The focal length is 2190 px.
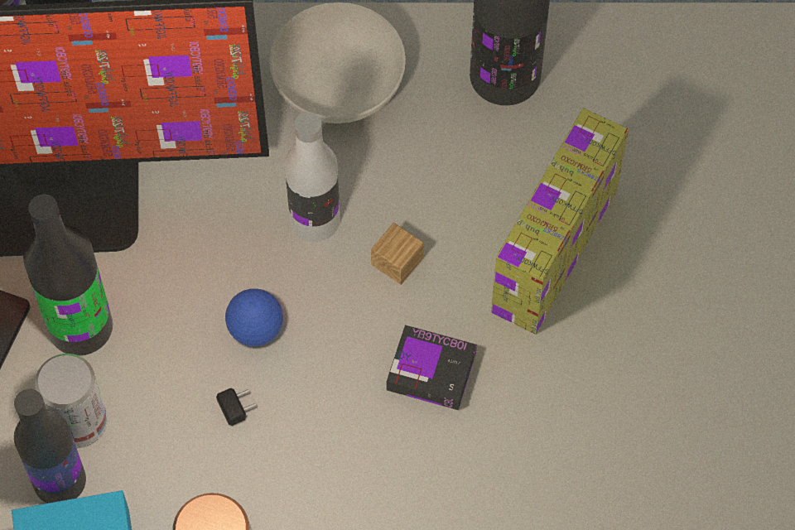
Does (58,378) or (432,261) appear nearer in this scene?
(58,378)

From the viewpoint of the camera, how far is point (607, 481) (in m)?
2.473

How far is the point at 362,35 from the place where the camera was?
2709 mm

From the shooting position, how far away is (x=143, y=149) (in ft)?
8.342

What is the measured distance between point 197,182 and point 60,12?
1.357 feet

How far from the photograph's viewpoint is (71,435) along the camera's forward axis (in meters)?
2.372

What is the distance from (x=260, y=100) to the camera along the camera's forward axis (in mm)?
2456

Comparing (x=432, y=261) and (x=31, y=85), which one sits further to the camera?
(x=432, y=261)

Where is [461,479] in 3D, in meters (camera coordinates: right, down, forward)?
(0.072, 0.241, 2.474)

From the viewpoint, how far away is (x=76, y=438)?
246.3 cm

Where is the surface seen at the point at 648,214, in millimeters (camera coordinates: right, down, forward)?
(300, -60, 2621)

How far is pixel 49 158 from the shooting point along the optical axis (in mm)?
2551

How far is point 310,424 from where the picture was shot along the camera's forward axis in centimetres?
250.3

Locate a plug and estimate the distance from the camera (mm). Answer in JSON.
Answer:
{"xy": [233, 406], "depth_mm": 2494}

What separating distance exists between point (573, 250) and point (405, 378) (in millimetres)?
245

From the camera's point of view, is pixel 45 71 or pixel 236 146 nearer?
pixel 45 71

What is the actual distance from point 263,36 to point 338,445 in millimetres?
554

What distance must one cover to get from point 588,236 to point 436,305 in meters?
0.198

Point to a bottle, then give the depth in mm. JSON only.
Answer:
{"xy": [312, 182], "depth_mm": 2476}
